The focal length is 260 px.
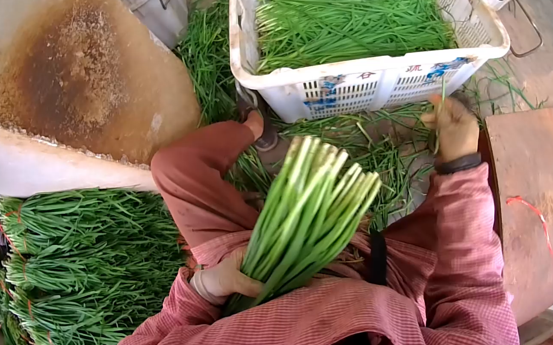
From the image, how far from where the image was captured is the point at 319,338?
187 millimetres

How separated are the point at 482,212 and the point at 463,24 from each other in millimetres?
643

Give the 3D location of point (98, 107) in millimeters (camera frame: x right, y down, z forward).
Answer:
(-319, -103, 374)

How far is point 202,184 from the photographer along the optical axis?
0.47 metres

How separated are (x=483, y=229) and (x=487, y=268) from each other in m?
0.06

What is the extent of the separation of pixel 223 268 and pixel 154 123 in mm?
397

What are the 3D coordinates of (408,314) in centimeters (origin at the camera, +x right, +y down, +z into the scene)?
(12.8, 14.8, 21.2)

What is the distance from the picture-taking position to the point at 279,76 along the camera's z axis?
480 mm

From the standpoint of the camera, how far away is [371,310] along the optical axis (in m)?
0.20

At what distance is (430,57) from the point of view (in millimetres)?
443

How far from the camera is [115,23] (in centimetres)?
42.4

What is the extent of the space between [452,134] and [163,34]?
3.138 feet

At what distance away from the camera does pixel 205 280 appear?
1.017 ft

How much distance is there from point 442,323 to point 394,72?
0.50 m

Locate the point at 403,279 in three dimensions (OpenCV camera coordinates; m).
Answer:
(0.213, 0.192, 0.390)

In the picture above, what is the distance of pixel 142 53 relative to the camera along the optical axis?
21.10 inches

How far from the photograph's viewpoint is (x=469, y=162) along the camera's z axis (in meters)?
0.27
